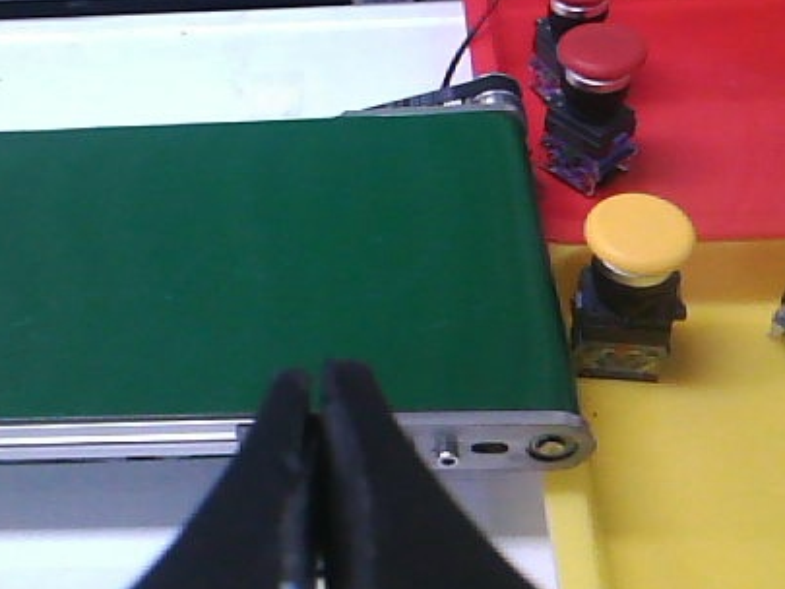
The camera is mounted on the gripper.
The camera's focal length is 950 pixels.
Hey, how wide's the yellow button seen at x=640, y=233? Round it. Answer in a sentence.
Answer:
Width-wise, the yellow button seen at x=640, y=233 comes in at 4cm.
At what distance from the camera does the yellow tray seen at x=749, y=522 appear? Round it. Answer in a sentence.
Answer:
As far as I can tell, the yellow tray seen at x=749, y=522 is 34cm from the camera.
